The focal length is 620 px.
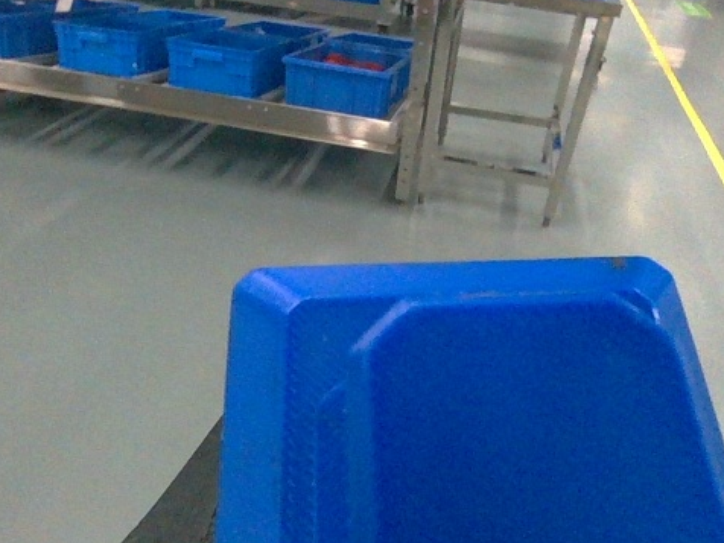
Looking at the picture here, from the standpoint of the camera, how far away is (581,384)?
61 millimetres

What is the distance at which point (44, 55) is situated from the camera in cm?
226.4

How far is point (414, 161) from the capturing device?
218.1 centimetres

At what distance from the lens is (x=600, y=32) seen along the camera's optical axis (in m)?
1.79

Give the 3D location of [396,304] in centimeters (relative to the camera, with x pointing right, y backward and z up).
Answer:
(0.3, -5.8, -0.3)

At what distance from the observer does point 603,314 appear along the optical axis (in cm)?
6.1

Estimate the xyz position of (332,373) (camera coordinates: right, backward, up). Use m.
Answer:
(-0.003, -0.066, -0.011)

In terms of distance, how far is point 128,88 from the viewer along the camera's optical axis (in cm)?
209.8

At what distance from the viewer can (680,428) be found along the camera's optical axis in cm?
5.9

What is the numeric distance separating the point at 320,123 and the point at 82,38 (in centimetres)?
90.9

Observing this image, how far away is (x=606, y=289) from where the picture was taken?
62 mm

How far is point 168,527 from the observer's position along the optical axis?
0.219 ft

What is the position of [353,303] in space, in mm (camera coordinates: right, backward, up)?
(-1, -64, -3)
